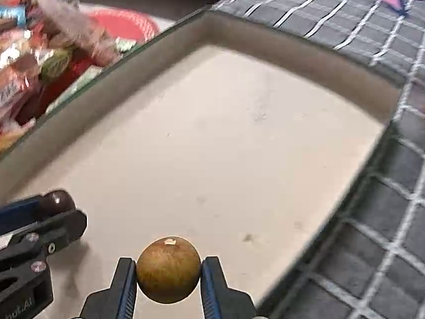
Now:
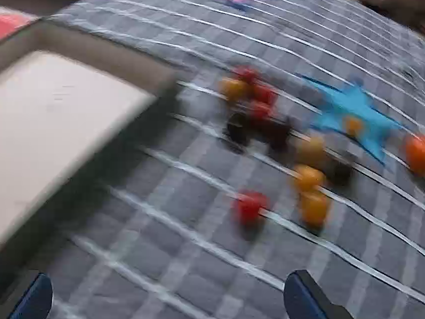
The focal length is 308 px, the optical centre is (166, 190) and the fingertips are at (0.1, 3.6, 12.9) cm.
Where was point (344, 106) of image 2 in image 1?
out of view
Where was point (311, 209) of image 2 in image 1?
out of view
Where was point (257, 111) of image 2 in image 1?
out of view
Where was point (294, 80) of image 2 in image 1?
out of view
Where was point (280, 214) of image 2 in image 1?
out of view
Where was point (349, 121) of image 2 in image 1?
out of view
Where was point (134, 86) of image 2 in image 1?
[338, 95]
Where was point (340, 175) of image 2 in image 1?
out of view
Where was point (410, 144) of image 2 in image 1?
out of view
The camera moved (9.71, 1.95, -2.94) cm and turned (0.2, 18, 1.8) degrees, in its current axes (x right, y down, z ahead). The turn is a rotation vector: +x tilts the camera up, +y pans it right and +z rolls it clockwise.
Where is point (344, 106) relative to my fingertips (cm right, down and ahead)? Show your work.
In image 1: out of view, so can't triangulate
Estimated depth ≈ 25.8 cm
Right of the camera ≈ 17.5 cm
Down from the camera ≈ -8.3 cm
From the fingertips = (right, down, depth) - fingertips = (17.5, -8.3, 25.8) - (0.1, 3.6, 12.9) = (17.4, -11.9, 12.9) cm
Between the fingers? no
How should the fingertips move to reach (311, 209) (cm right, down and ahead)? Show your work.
In image 1: out of view, so can't triangulate
Estimated depth ≈ 19.5 cm
Right of the camera ≈ 10.0 cm
Down from the camera ≈ 1.3 cm
From the fingertips = (right, down, depth) - fingertips = (10.0, 1.3, 19.5) - (0.1, 3.6, 12.9) = (9.9, -2.3, 6.6) cm
Between the fingers? no
